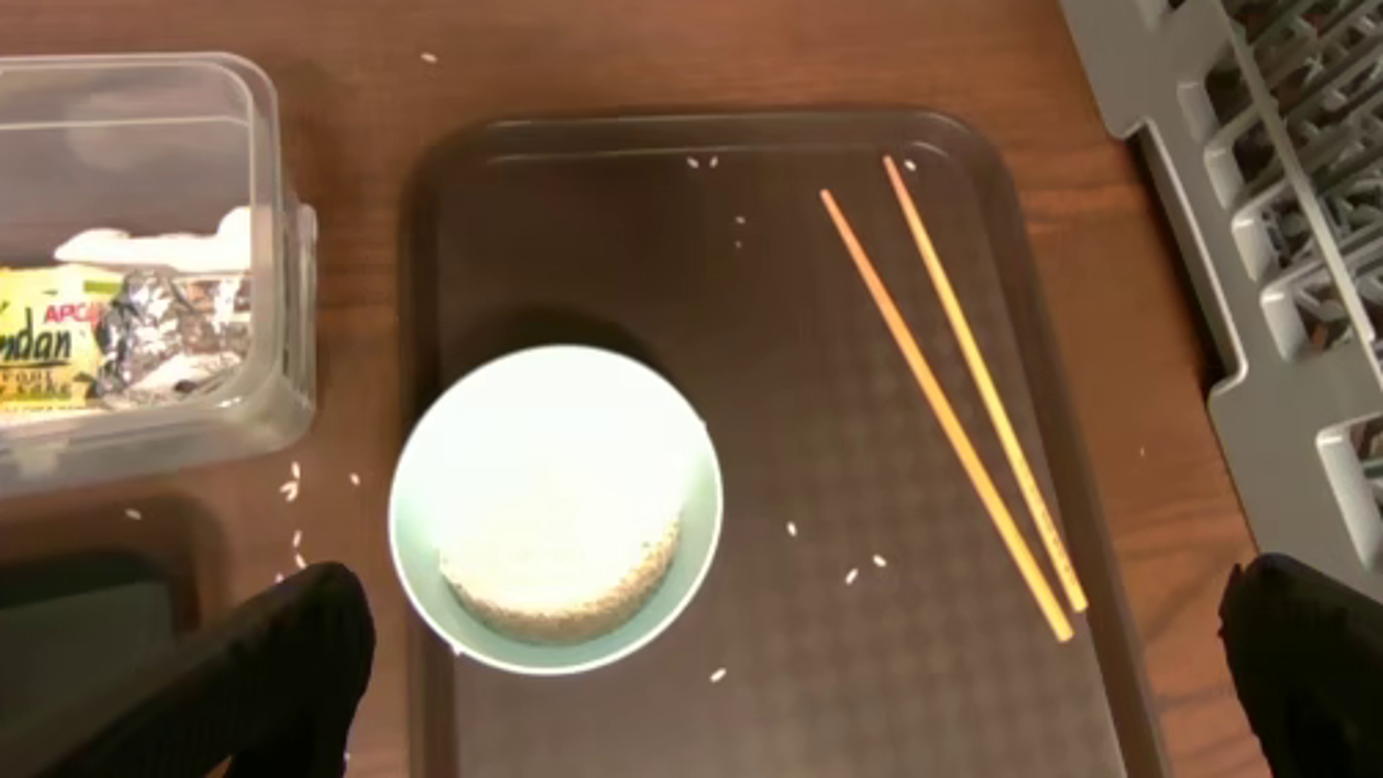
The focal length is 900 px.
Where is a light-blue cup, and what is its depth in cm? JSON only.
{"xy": [565, 397], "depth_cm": 36.1}
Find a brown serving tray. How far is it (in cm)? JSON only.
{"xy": [625, 235], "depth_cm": 42.4}
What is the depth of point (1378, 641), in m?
0.07
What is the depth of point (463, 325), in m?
0.39
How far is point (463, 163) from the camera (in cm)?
41.8
